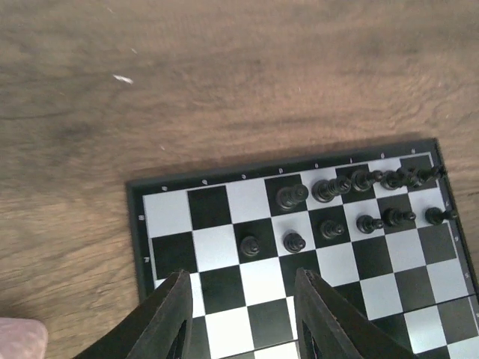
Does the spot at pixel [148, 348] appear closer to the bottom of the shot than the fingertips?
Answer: yes
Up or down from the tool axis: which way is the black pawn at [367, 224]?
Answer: down
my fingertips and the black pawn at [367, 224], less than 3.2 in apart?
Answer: no
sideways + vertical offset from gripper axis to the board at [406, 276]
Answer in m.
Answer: 0.14 to the right; 0.10 down
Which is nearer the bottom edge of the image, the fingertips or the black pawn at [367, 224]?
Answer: the fingertips
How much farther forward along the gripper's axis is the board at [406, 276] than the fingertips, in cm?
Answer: 12
